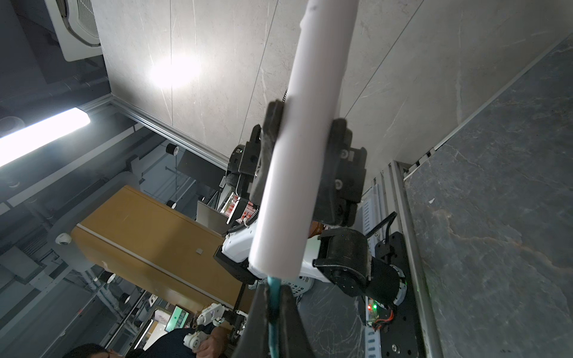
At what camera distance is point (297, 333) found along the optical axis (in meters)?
0.065

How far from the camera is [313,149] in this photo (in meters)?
0.081

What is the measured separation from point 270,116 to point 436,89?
50.2 cm

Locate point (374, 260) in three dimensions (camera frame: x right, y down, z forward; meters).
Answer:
(0.171, 0.131, 0.348)

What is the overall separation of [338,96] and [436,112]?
501 millimetres

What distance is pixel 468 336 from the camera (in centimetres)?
22.7

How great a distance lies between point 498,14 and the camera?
33.4cm

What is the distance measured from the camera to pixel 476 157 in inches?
12.39

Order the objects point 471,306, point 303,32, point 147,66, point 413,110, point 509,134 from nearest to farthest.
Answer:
point 303,32, point 471,306, point 509,134, point 413,110, point 147,66

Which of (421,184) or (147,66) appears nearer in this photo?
(421,184)

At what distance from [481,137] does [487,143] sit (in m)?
0.020

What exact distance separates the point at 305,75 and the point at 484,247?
12.63 inches

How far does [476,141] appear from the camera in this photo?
327 mm

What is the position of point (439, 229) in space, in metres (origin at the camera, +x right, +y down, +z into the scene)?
(0.261, 0.074, 0.318)

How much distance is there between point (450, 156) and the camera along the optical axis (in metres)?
0.363

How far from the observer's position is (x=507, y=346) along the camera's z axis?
0.197 metres

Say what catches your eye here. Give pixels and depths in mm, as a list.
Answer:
- handle (297, 173): 80 mm

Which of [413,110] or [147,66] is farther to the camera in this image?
[147,66]
